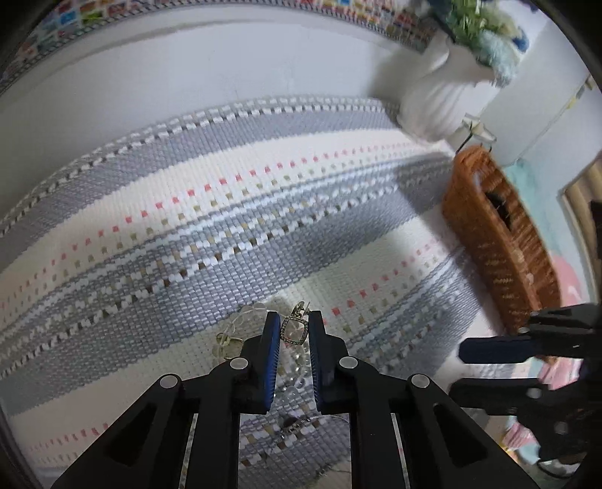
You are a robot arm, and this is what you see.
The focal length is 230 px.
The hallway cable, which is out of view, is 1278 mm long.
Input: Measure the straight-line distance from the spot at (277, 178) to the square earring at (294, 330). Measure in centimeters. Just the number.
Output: 11.8
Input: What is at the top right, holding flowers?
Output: a white vase
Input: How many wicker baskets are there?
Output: one
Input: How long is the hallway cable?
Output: 1278 mm
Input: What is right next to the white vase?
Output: a brown wicker basket
